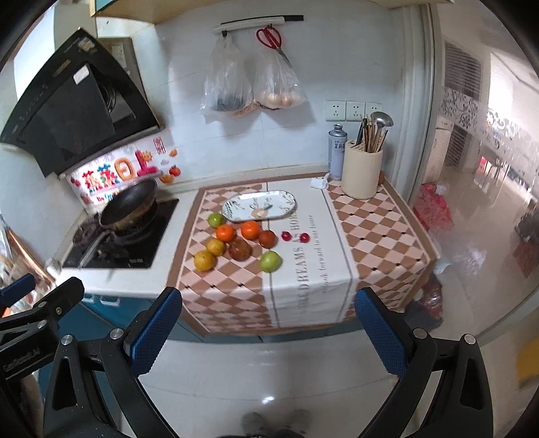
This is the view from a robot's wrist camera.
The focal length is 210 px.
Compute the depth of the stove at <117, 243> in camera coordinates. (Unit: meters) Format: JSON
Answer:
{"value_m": 0.746}
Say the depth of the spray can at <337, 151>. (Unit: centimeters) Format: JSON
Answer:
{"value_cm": 77.7}
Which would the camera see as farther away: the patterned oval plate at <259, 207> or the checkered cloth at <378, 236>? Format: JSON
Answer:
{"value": "patterned oval plate"}
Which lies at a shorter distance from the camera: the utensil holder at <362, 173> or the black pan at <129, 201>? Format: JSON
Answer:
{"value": "utensil holder"}
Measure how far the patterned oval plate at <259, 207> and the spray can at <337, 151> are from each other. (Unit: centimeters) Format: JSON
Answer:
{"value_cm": 39.1}
